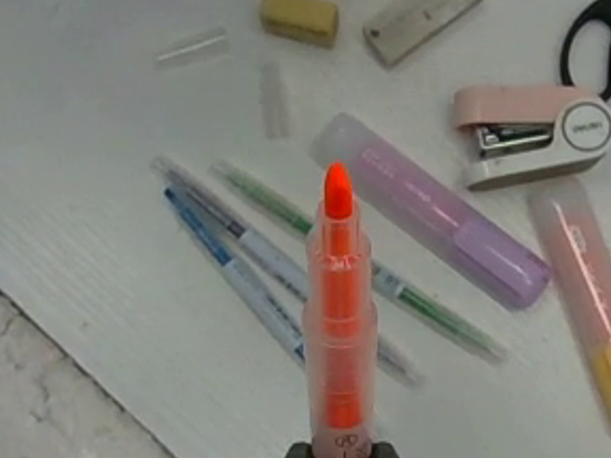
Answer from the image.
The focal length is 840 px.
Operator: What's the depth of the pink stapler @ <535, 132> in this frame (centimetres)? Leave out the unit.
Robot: 35.1
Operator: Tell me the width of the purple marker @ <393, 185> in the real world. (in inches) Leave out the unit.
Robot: 1.0
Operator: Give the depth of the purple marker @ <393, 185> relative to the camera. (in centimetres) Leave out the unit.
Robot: 36.0
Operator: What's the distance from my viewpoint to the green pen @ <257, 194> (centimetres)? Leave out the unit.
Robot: 37.4
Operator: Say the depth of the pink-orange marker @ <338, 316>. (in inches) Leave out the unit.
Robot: 4.3
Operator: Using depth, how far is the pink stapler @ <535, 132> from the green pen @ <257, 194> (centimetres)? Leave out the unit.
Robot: 12.4
